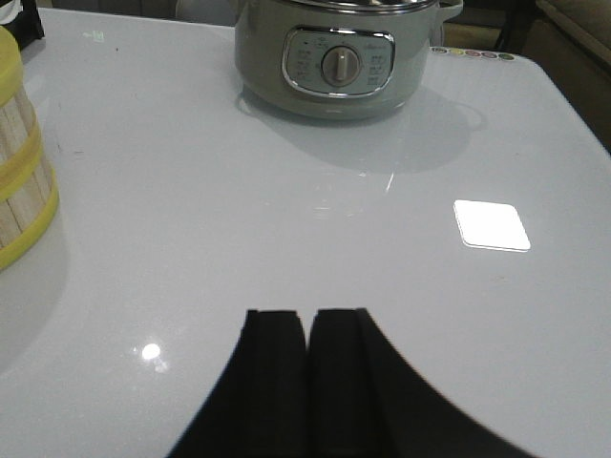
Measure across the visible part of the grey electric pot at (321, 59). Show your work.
Real size ≈ 22.7 cm
Edges: (236, 59), (425, 59)
Size in the image = 425 - 236 = 189 px
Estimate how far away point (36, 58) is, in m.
0.645
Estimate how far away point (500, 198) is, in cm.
49.4
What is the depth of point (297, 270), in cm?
38.9
